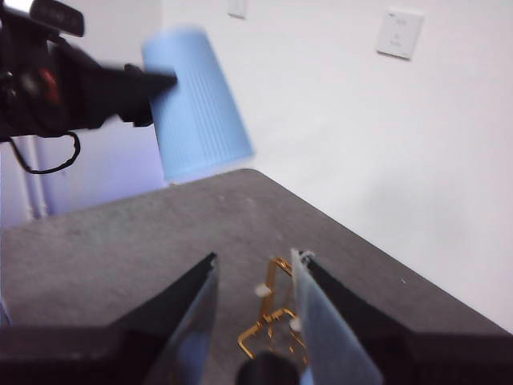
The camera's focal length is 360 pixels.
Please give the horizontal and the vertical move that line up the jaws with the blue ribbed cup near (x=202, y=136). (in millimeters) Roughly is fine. 43 mm to the left, 15 mm up
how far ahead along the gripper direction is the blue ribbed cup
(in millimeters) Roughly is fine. 142 mm
